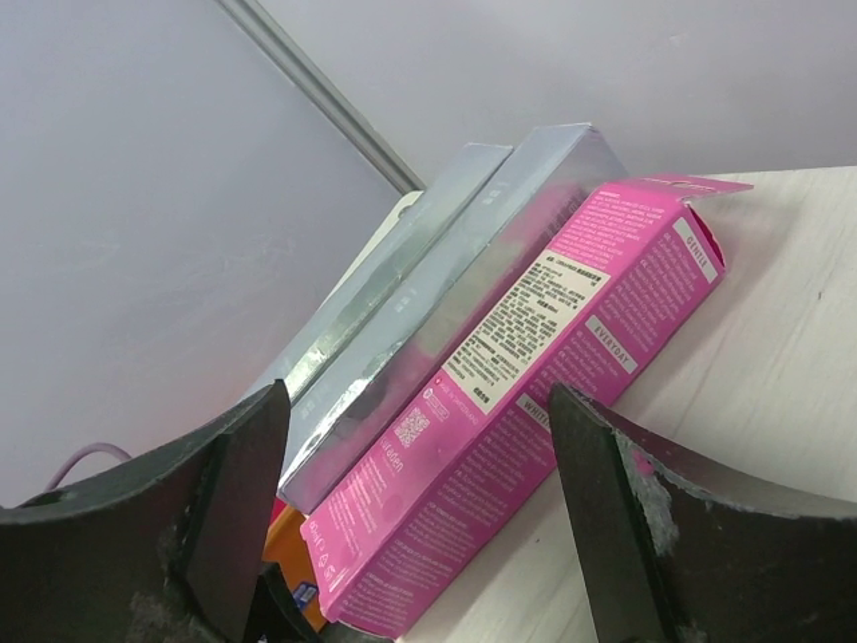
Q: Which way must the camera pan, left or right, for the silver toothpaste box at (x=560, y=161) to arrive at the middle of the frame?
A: right
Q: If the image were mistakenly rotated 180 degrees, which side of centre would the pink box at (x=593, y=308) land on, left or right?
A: left
